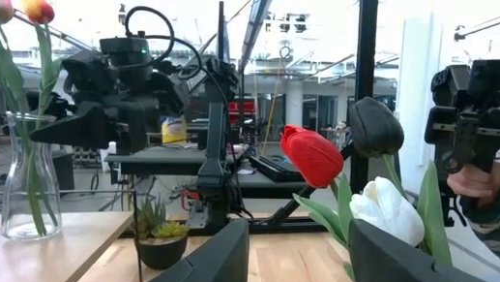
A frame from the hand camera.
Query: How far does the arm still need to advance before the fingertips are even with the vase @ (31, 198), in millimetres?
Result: 232 millimetres
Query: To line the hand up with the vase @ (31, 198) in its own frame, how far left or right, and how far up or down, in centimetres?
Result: 28.9 centimetres left; 9.0 centimetres down
